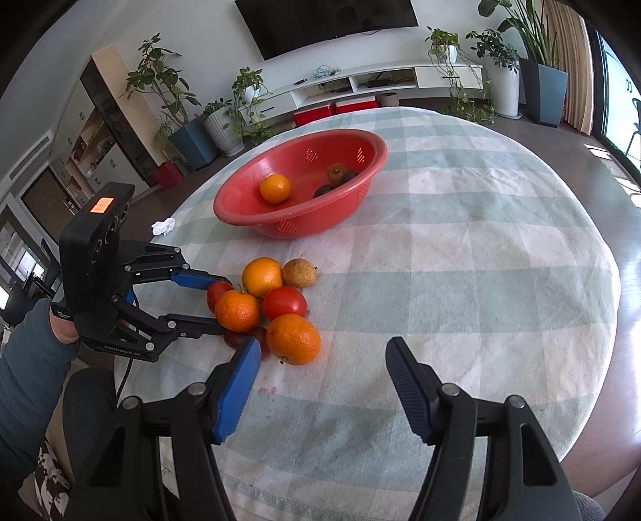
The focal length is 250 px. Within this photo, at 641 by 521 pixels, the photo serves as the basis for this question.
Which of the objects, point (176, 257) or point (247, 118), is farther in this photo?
point (247, 118)

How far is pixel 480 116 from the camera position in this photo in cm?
117.3

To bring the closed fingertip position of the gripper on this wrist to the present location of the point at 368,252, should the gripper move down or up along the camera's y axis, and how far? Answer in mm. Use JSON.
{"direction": "up", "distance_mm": 60}

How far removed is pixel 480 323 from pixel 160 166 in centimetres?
311.4

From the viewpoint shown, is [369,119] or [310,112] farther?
[310,112]

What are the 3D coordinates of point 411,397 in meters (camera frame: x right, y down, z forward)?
(0.034, 0.045, 0.081)

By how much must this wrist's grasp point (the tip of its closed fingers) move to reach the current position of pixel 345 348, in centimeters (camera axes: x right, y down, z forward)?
(1.6, 1.3, 4.1)

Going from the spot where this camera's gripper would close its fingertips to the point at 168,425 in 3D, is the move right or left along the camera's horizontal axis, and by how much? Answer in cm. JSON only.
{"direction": "left", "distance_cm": 4.8}

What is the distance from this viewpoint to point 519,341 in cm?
12.4

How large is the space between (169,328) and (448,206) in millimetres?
279

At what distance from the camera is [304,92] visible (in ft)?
5.670

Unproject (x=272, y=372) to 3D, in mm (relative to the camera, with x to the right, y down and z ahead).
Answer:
(-37, 72, 175)

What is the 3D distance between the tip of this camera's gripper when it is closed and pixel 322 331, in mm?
55

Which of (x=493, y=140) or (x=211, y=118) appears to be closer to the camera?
(x=493, y=140)

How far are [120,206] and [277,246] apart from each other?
0.547ft

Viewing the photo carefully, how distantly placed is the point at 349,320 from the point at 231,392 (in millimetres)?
120

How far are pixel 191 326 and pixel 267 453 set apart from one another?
0.389 ft

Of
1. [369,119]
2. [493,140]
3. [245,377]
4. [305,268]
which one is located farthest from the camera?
[369,119]

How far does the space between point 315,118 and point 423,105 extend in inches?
37.48

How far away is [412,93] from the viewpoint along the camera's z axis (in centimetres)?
158.4

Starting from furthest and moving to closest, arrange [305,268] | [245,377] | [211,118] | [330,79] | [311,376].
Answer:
[211,118] → [330,79] → [305,268] → [311,376] → [245,377]

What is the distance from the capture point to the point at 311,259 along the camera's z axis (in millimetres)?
233

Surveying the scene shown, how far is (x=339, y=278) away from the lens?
20.8 cm

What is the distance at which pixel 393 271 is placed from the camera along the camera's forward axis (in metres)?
0.195

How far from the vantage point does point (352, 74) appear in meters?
1.366

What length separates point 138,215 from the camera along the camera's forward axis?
2354mm

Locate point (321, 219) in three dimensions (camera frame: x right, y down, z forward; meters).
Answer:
(0.000, -0.052, 0.213)
